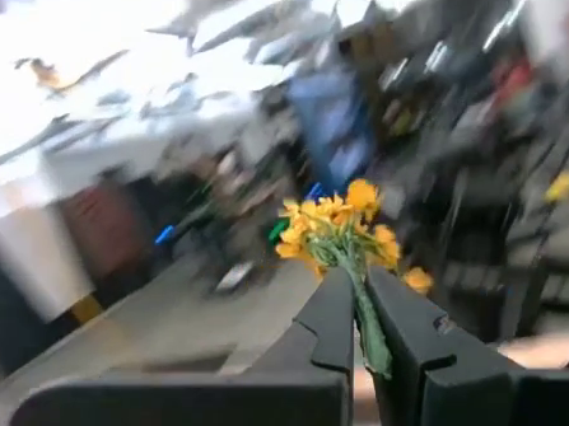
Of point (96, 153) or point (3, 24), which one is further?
point (96, 153)

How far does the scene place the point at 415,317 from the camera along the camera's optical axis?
0.07m

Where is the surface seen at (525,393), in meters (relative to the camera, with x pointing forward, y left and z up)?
(0.034, -0.021, -0.016)

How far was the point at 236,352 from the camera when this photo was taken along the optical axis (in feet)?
11.21

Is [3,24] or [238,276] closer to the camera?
[3,24]

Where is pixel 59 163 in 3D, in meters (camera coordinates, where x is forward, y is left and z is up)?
(4.829, 2.476, 0.549)

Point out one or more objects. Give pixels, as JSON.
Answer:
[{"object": "blooms", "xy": [337, 226]}]

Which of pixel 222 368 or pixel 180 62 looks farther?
pixel 180 62

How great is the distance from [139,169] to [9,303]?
6.138 ft

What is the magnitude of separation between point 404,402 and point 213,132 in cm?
500.0

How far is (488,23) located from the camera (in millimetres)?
3806

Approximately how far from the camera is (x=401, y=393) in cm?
6.7

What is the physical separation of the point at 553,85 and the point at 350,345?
434.6 centimetres

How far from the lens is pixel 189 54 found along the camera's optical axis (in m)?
4.65

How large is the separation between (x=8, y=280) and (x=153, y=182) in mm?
1730

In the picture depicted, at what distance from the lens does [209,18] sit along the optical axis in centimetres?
447.2

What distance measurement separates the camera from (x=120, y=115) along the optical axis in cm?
480.9

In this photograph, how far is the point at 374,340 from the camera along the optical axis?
0.257 ft
